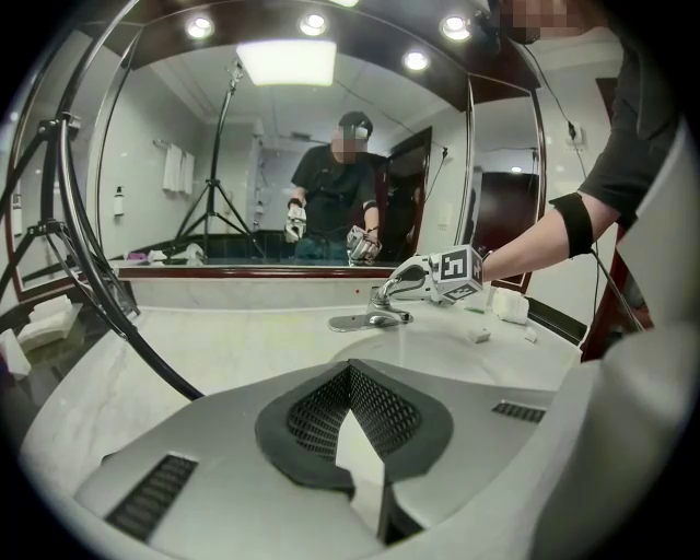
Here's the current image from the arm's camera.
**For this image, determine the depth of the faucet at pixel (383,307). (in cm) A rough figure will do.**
Depth: 42 cm.

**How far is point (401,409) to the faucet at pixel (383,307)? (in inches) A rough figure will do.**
That's roughly 14 in.

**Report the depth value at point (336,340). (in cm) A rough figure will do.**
Depth: 38 cm.

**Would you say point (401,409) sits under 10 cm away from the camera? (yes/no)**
yes

